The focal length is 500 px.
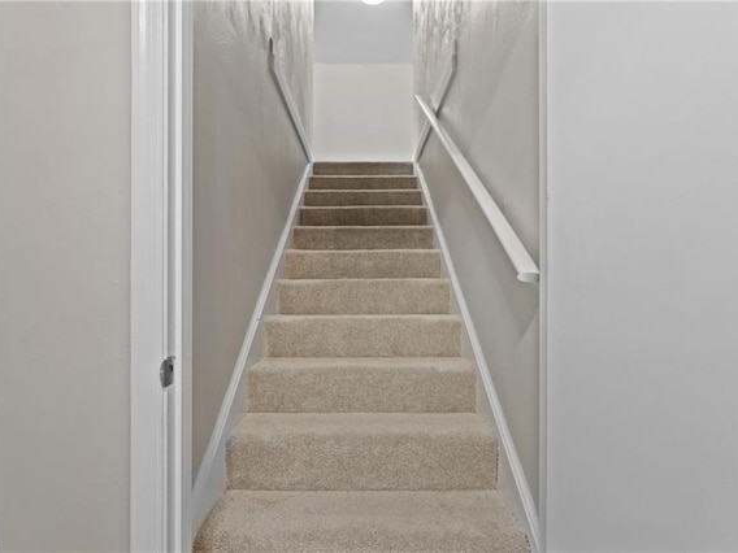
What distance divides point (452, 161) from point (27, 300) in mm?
1647

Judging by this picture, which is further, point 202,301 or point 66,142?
point 202,301

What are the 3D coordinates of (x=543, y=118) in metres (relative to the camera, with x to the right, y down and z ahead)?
(0.38, -0.35, 1.11)

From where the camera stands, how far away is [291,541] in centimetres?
121

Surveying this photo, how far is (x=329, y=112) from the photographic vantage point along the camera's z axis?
17.1 feet

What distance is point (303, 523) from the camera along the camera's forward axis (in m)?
1.27

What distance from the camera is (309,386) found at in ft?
5.72

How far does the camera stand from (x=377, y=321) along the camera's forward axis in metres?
2.04

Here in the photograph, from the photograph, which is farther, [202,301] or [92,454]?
[202,301]

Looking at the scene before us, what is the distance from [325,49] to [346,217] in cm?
275

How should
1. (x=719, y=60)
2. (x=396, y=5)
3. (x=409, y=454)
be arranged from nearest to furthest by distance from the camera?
(x=719, y=60)
(x=409, y=454)
(x=396, y=5)

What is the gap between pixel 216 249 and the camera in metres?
1.40

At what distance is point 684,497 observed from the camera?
0.71 metres

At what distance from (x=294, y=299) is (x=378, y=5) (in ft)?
11.2

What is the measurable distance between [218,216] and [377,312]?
1062mm

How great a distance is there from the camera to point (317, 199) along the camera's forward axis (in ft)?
11.3

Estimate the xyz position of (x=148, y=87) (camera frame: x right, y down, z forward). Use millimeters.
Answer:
(-367, -315, 837)

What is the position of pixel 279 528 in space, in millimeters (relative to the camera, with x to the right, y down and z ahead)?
(-221, 626, 1246)

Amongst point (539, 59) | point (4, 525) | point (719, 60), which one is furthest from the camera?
point (539, 59)

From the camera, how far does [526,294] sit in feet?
4.15

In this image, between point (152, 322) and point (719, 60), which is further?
point (152, 322)

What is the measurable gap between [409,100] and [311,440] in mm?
4486

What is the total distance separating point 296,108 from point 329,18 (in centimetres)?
199
